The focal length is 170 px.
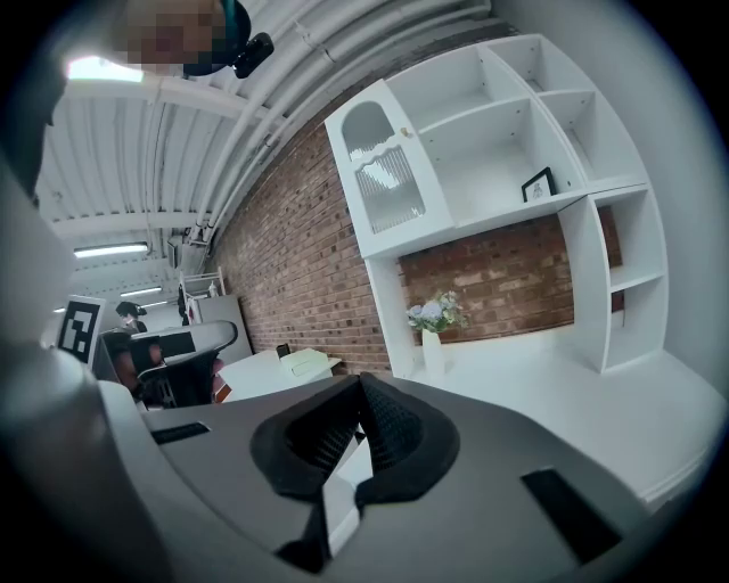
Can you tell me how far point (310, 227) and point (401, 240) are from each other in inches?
32.55

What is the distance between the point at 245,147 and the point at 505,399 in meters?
2.137

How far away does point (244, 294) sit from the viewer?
1.867 metres

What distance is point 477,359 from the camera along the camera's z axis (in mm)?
589

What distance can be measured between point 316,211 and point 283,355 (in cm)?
112.7

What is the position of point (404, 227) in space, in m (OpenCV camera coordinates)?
(0.124, -0.170, 0.465)

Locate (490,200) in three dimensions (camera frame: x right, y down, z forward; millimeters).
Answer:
(483, -322, 512)

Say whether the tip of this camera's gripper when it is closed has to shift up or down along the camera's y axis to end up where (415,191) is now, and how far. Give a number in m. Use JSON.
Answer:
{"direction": "up", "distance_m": 0.323}

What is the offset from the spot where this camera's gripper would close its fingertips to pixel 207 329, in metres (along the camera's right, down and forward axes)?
(-0.138, -0.012, 0.021)

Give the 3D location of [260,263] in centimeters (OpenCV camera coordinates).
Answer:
(-99.3, -22.9, 153.7)

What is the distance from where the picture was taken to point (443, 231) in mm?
423

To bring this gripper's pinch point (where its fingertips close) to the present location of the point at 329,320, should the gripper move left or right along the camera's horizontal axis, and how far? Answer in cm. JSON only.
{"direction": "left", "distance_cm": 20.5}

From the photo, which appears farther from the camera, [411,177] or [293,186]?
[293,186]

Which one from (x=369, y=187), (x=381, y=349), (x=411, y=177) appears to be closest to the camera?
(x=411, y=177)

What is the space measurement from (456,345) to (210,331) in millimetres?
783

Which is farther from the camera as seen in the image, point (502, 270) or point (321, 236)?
point (321, 236)

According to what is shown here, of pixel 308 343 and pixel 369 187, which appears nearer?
pixel 369 187

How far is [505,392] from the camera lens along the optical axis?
1.226ft

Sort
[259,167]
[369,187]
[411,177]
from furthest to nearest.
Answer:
[259,167], [369,187], [411,177]

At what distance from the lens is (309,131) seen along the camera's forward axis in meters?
1.009

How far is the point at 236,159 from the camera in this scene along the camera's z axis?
1.216 m

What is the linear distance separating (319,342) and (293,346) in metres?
0.383

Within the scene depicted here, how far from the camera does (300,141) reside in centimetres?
106.8

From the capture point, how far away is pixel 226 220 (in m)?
1.932

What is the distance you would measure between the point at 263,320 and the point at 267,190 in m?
1.301

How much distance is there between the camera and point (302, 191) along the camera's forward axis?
1106 millimetres

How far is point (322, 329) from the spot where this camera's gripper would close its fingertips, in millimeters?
1131
